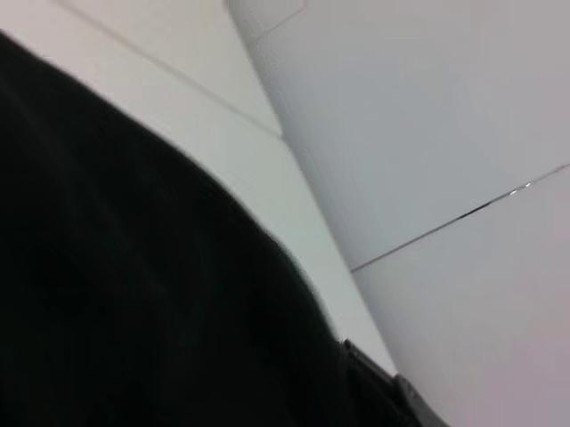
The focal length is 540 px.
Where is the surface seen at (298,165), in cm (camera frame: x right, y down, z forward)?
(2.6, -6.7, 71.3)

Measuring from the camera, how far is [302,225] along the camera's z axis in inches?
22.88

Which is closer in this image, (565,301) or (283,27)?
(565,301)

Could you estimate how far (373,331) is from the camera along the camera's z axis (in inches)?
24.99

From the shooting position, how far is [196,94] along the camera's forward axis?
0.481 meters

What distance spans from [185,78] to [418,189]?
32.3 cm

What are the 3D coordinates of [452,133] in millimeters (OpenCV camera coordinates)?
(205, -98, 643)

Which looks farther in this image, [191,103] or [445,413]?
[445,413]

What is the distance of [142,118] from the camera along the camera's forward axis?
370mm

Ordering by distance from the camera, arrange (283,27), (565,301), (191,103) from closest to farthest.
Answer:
(191,103)
(565,301)
(283,27)

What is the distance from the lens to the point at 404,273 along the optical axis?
667 millimetres

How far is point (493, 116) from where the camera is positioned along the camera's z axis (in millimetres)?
625

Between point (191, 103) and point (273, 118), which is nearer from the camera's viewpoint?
point (191, 103)

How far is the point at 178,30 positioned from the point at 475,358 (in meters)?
0.488

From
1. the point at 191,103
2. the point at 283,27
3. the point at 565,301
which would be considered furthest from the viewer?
the point at 283,27

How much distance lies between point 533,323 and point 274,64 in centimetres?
45.3

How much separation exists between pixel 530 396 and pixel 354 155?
0.346 m

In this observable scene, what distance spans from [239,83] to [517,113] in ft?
1.033

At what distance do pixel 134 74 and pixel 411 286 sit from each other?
42.6 cm

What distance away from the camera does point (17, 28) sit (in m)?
0.287

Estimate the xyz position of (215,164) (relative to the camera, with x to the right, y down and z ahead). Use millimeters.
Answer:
(-52, -43, 444)

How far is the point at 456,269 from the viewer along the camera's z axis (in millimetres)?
643

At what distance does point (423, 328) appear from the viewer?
2.166 ft
